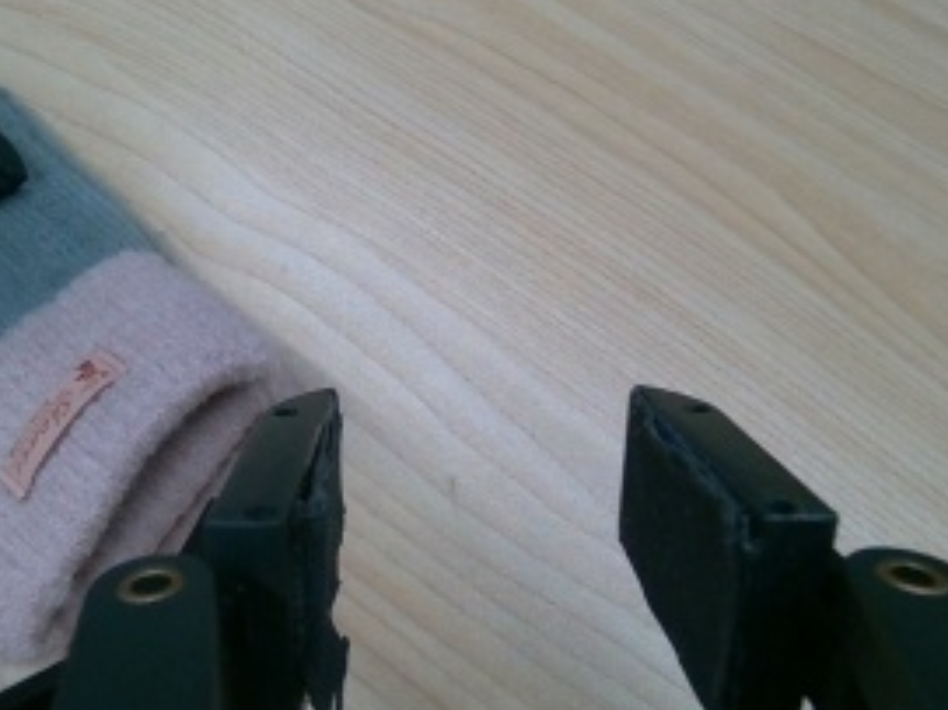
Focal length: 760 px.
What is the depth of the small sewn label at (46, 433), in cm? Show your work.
True span ≈ 3.0 cm
Opposite edges: (6, 484), (109, 355)
Apparent span = √((109 - 6)² + (484 - 355)²) = 165 px
Depth = focal length × true span / apparent span = 760 × 3.0 / 165 = 13.8 cm
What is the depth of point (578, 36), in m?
0.251
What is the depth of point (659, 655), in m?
0.167
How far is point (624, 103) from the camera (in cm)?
23.8
